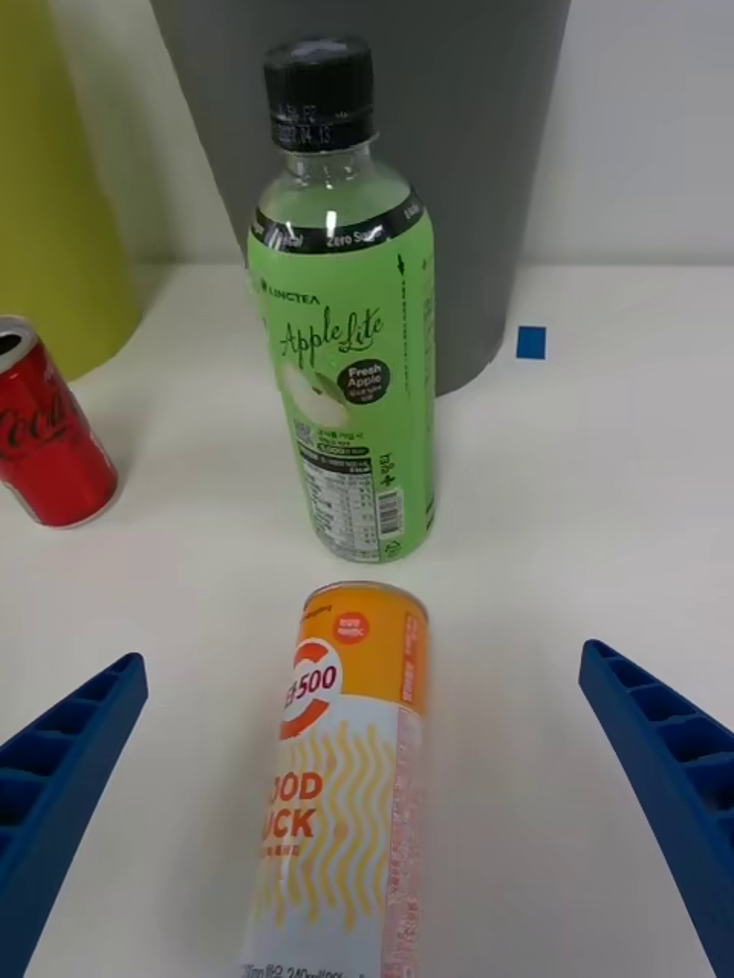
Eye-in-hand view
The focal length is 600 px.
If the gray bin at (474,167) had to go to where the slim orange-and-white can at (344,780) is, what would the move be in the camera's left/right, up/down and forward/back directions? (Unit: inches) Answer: 2.2 inches to the left, 9.3 inches down, 3.3 inches back
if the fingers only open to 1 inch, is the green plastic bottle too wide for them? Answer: yes
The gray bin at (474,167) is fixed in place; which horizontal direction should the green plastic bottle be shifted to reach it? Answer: right
